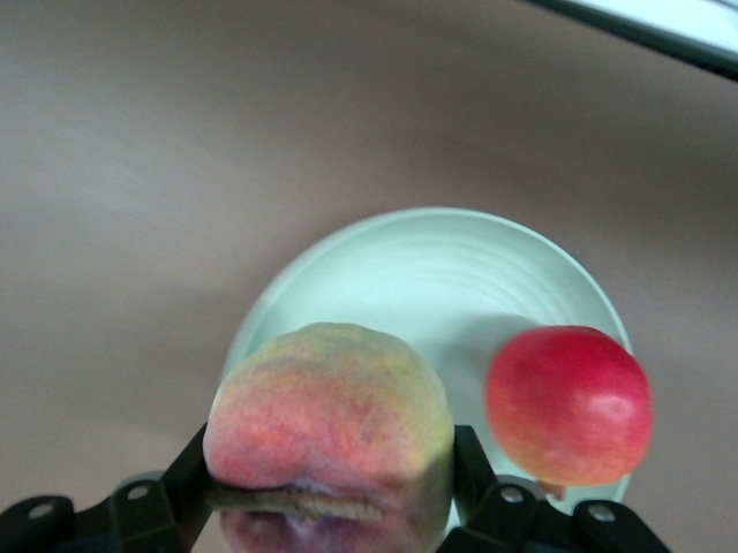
* **the peach seen at (331, 432) depth value:** 11.9 centimeters
* **est. distance the peach seen at (331, 432) to the pomegranate seen at (567, 403):** 13.3 centimeters
* **depth excess of point (321, 167) over the pomegranate seen at (567, 403):** 4.9 centimeters
